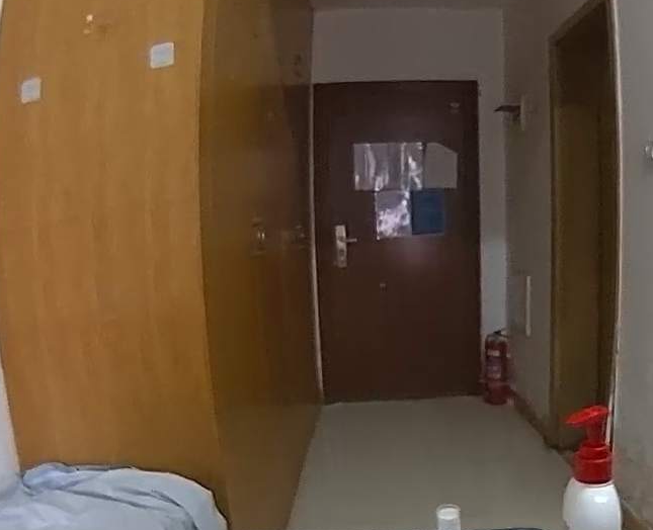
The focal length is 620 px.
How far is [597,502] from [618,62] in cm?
203.3

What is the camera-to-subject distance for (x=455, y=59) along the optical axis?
3834mm

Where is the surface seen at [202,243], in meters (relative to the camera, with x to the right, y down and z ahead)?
(-0.287, -0.057, 1.432)

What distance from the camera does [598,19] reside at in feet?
7.120

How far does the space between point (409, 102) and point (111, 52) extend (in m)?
2.713

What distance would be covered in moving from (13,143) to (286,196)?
1.535 meters

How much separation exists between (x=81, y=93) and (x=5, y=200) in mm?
317

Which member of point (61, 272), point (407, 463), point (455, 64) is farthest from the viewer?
point (455, 64)

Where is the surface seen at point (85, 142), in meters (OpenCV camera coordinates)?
(-0.589, -0.313, 1.417)

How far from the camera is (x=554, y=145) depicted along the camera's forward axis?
271.9 cm

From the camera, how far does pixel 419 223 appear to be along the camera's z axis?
12.749 ft

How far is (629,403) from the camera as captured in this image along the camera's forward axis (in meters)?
1.921

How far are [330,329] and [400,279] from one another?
53.7cm

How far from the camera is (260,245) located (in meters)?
2.155

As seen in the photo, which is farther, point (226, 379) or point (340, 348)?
point (340, 348)

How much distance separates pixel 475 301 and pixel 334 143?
1354mm

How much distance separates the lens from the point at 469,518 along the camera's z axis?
2.154m

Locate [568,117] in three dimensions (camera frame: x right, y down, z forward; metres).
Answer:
(1.062, -0.712, 2.666)

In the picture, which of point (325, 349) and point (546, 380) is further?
point (325, 349)

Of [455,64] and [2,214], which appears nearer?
[2,214]

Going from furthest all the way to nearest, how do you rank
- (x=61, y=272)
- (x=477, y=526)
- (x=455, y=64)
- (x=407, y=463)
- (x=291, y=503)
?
(x=455, y=64) → (x=407, y=463) → (x=291, y=503) → (x=477, y=526) → (x=61, y=272)

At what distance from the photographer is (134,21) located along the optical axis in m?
1.397

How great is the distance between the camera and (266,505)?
1.892 metres
